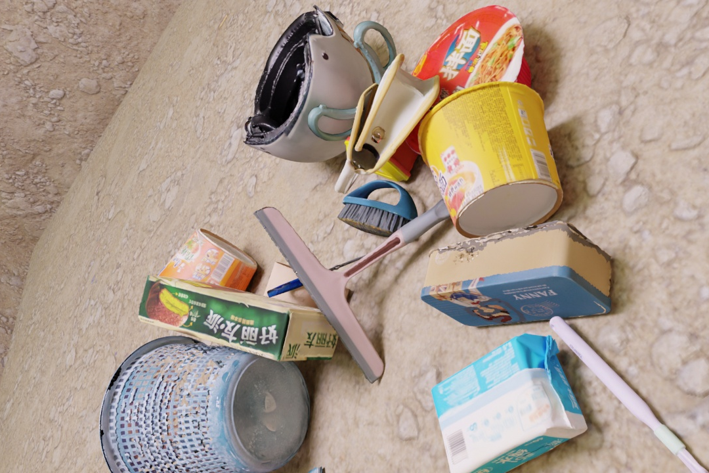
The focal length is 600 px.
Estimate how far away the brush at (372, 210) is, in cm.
79.6
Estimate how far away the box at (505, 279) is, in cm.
55.9
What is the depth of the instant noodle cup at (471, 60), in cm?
72.4
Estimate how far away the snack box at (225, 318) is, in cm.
76.6
